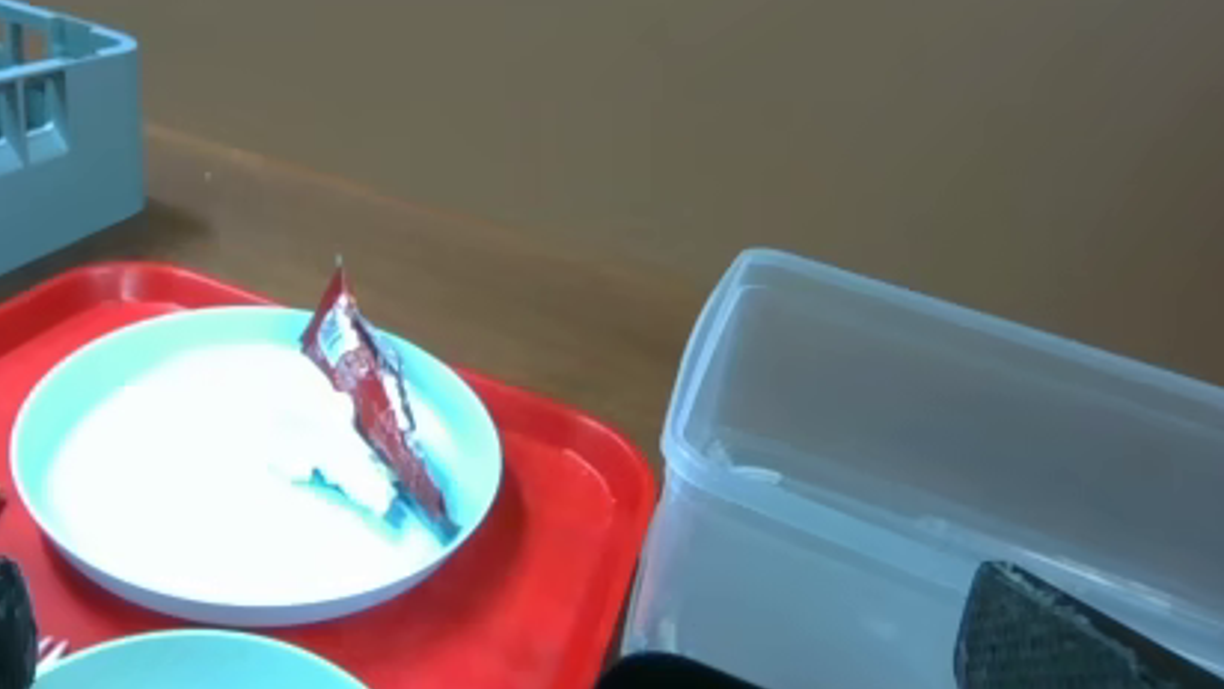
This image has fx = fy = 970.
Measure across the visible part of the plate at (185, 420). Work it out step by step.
Actual span ≈ 17.9 cm
Edge pixels: (13, 466), (500, 466)
Span in the image = 500 - 13 = 487 px
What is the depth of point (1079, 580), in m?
0.409
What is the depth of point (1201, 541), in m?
0.386
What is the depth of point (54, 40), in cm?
56.4
